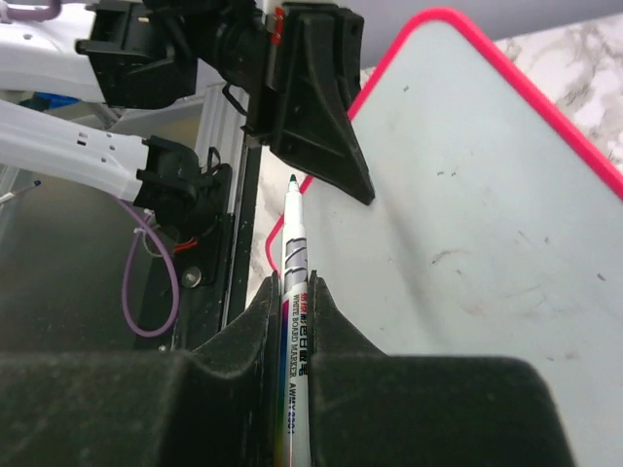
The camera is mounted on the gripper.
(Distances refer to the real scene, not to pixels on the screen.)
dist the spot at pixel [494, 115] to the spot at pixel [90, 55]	28 centimetres
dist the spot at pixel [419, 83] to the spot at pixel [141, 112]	67 centimetres
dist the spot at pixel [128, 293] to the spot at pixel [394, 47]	50 centimetres
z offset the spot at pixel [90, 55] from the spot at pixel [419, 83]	7 centimetres
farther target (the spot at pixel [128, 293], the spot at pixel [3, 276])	The spot at pixel [3, 276]
